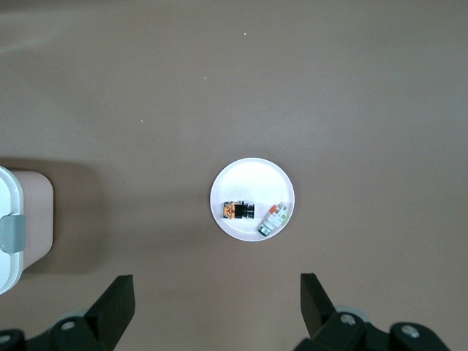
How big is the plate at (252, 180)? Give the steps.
Physical size ≈ 18.6 cm
Opposite edges: (210, 199), (294, 199)
Apparent size = 294 - 210 = 84 px
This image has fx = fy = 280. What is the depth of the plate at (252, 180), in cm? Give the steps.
Depth = focal length * physical size / apparent size = 280 * 18.6 / 84 = 62.0 cm
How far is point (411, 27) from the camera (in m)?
0.614
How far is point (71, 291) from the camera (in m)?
0.647
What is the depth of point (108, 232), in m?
0.639
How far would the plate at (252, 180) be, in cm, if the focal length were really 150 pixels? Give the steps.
Depth = focal length * physical size / apparent size = 150 * 18.6 / 84 = 33.2 cm
